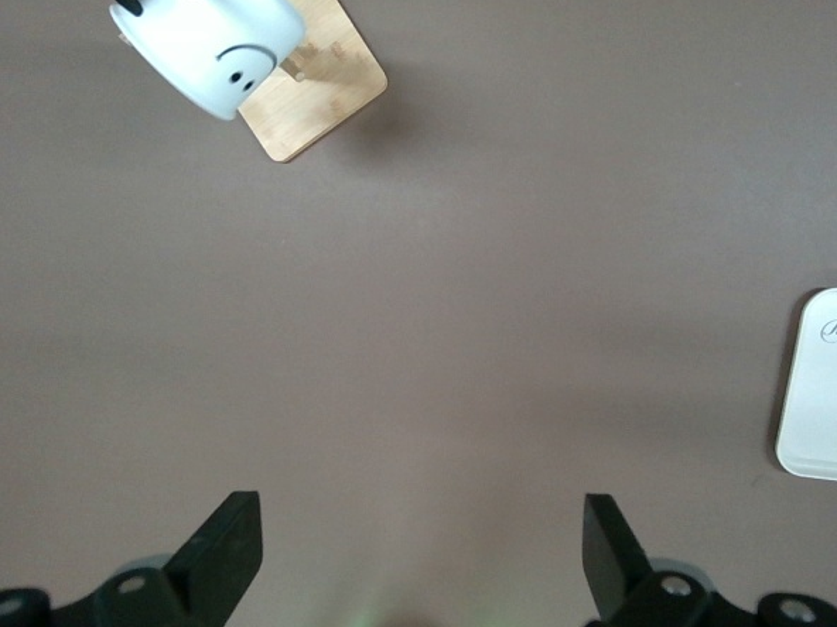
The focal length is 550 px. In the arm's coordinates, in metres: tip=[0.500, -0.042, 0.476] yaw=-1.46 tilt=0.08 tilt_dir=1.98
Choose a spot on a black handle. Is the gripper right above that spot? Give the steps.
Black handle: pixel (127, 3)
Spot straight below the gripper: (479, 323)
Offset right in the picture ≈ -0.188 m
Offset up in the picture ≈ 0.230 m
Picture right, in the arm's axes = (cos(yaw), sin(yaw)) = (cos(-1.46), sin(-1.46)) = (0.111, -0.994)
Picture up, in the arm's axes = (-sin(yaw), cos(yaw)) = (0.994, 0.111)
Move = offset right × picture right + offset up × picture up = -0.188 × (0.111, -0.994) + 0.230 × (0.994, 0.111) = (0.208, 0.212) m
Goal = tip + move = (0.500, -0.042) + (0.208, 0.212) = (0.708, 0.170) m
Distance to move = √(0.208² + 0.212²) = 0.297 m
Lined up (within 0.02 m)? 0.297 ≥ 0.02, so no
